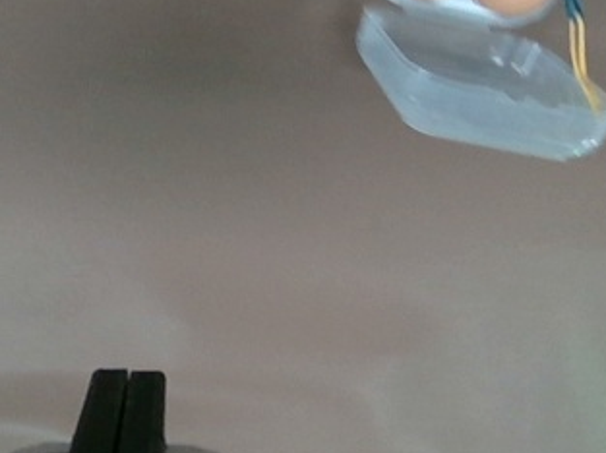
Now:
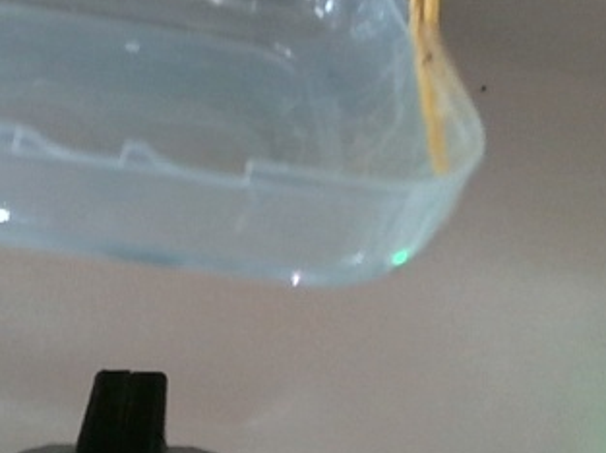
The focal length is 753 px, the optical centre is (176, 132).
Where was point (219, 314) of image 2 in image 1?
[392, 268]
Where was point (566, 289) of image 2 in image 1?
[605, 252]
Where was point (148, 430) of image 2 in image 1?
on the gripper
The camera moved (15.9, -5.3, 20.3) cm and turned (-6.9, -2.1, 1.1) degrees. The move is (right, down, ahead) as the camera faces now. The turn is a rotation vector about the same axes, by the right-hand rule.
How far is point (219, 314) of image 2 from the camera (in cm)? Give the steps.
Same point in image 1: (392, 268)
Lens distortion: small
With the camera's turn undone = (392, 268) rotated by (6.9, 2.1, -1.1) degrees = (421, 173)
Parallax in x = 421 - 219 = 202 px
Pixels from centre = 421 - 176 = 245 px
Depth = (focal length * move right - pixels from centre * move ahead) / parallax = (753 * 15.9 - 245 * 20.3) / 202 = (11972.7 - 4973.5) / 202 = 6999.2 / 202 = 34.6 cm
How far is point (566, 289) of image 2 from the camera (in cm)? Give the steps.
Same point in image 1: (605, 252)
Lens distortion: small
With the camera's turn undone = (605, 252) rotated by (6.9, 2.1, -1.1) degrees = (639, 153)
Parallax in y = 153 - 289 = -136 px
Pixels from centre = 153 - 132 = 21 px
Depth = (focal length * move down - pixels from centre * move ahead) / parallax = (753 * (-5.3) - 21 * 20.3) / (-136) = (-3990.9 - 426.3) / (-136) = -4417.2 / (-136) = 32.5 cm
